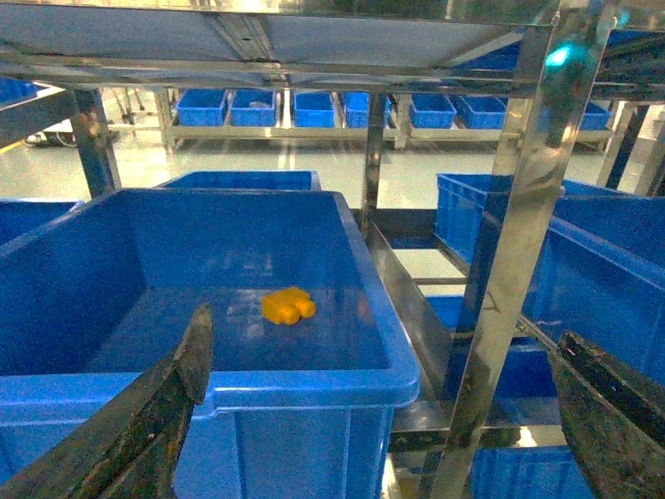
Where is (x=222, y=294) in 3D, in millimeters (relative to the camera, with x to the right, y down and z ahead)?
(-196, 60, 686)

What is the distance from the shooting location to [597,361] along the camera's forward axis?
0.281 feet

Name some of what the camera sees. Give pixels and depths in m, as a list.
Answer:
- yellow block (289, 306): 0.607 m

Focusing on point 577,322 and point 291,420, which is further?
point 577,322

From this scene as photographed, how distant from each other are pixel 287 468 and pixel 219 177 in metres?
0.940

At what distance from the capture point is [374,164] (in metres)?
1.051

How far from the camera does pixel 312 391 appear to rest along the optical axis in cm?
23.0

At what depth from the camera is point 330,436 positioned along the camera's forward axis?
253 mm

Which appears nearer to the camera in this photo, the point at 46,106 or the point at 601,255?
the point at 601,255

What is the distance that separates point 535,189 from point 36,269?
477 mm

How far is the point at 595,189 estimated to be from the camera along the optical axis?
0.959m

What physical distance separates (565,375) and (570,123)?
0.243m

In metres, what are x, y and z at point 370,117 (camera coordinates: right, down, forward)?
(0.067, -0.337, 0.998)

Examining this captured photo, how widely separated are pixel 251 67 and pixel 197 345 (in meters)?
0.477

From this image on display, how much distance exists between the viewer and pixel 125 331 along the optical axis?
58.0cm

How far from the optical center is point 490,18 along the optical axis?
0.244 m

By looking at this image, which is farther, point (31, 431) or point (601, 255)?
point (601, 255)

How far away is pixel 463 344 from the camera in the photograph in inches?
15.43
